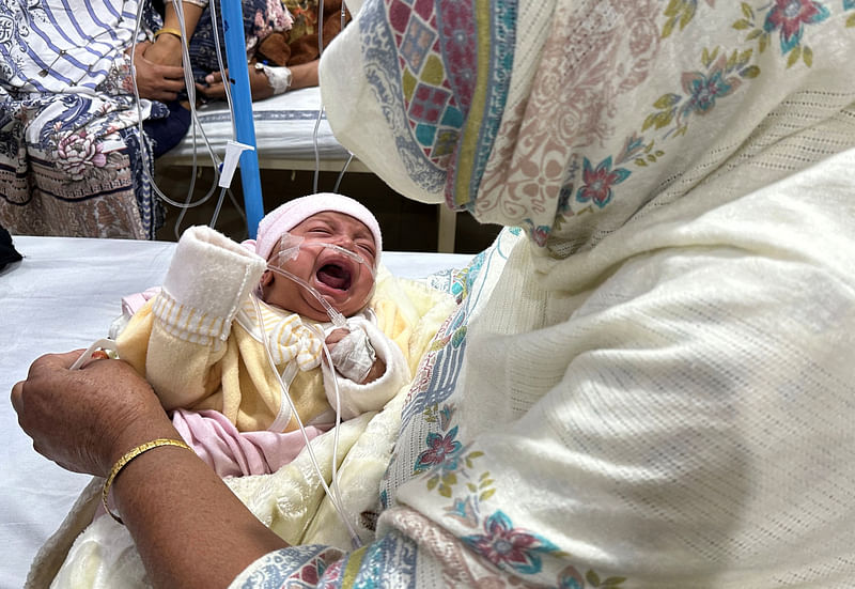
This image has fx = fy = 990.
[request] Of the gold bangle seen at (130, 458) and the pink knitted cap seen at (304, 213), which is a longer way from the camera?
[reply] The pink knitted cap
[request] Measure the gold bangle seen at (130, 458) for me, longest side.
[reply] ~6 centimetres
